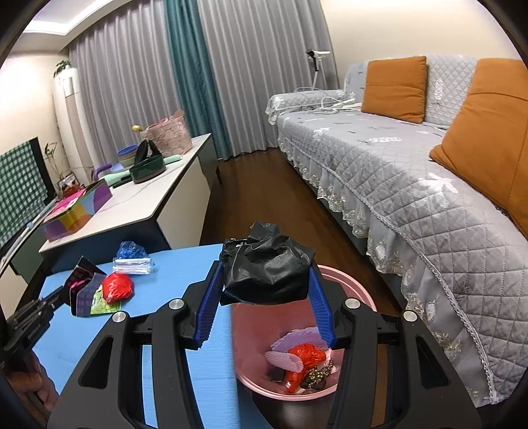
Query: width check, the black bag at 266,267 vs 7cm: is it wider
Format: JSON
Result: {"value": false}
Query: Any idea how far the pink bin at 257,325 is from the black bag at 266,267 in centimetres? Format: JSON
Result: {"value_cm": 33.6}
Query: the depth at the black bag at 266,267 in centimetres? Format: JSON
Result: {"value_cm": 11.1}
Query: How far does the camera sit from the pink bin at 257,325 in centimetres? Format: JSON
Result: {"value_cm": 38.1}
